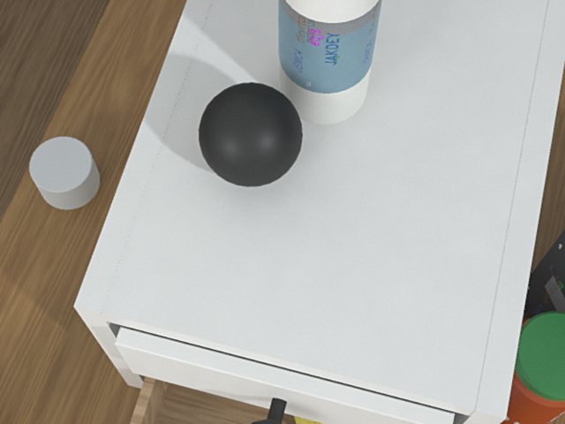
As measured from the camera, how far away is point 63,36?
175.7cm

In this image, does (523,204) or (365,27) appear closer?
(365,27)

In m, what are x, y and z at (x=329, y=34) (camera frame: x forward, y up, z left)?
(0.512, 0.100, -0.027)

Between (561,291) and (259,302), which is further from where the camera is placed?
(561,291)

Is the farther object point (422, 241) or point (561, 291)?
point (561, 291)

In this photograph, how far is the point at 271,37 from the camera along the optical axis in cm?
63.4

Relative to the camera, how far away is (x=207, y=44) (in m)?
0.63

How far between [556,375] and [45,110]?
127.4 cm

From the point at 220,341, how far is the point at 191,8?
0.24 metres

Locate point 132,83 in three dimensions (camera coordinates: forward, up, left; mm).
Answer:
(868, 123, 143)

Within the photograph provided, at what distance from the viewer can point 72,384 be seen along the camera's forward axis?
29.64 inches

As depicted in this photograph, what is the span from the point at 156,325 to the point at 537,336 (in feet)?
0.88

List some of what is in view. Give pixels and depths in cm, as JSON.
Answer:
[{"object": "ball", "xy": [250, 134], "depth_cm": 53.4}]

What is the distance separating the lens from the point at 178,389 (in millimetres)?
731

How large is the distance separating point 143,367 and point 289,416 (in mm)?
159

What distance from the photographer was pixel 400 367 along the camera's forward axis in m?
0.54

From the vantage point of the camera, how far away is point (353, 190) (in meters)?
0.59

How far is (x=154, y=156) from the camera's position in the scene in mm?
597
